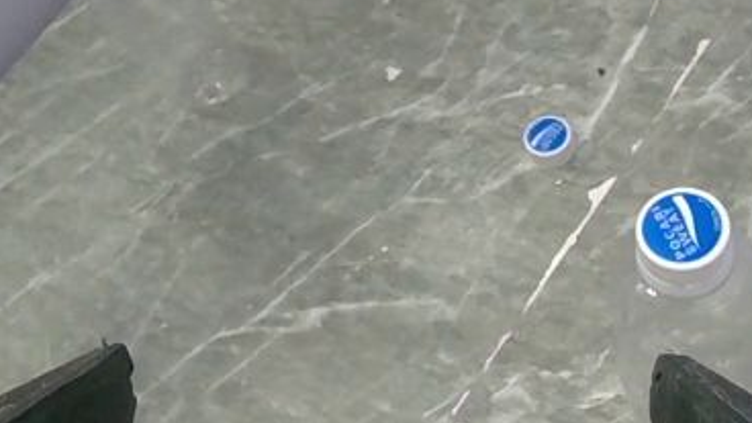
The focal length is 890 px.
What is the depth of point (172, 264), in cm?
60.7
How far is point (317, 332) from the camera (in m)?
0.552
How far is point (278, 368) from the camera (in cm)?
54.9
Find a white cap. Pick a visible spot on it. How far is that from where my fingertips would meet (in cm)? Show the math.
Where the fingertips would meet: pixel (386, 369), depth ≈ 14.9 cm
White cap: pixel (683, 256), depth ≈ 27.9 cm
Forward = object depth − fingertip depth = 27.9 − 14.9 = 13.0 cm
Right of the fingertips ≈ 8.8 cm
Down from the fingertips ≈ -1.9 cm
Total distance = √(forward² + right² + down²) = √(13.0² + 8.8² + (-1.9)²) = 15.8 cm
